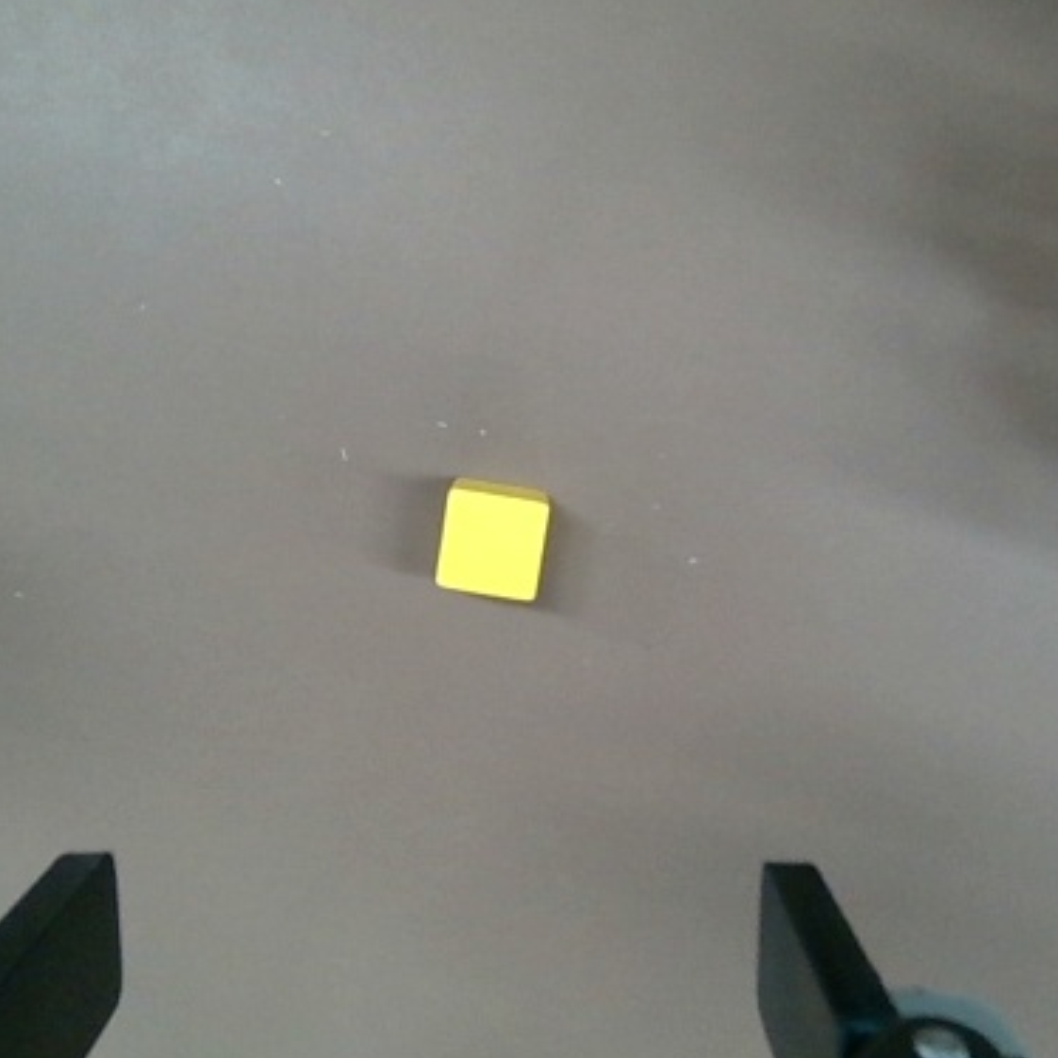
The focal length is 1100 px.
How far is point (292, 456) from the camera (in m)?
0.58
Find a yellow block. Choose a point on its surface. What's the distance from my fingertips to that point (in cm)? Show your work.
Where the fingertips would meet: pixel (449, 889), depth ~ 16.4 cm
Yellow block: pixel (493, 541), depth ~ 53.8 cm
Ahead = object depth - fingertip depth = 53.8 - 16.4 = 37.4 cm
Right of the fingertips ~ -0.3 cm
Down from the fingertips ~ -3.5 cm
Distance = sqrt(ahead**2 + right**2 + down**2) = sqrt(37.4**2 + (-0.3)**2 + (-3.5)**2) = 37.6 cm
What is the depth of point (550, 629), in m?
0.59
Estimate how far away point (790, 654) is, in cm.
59.2
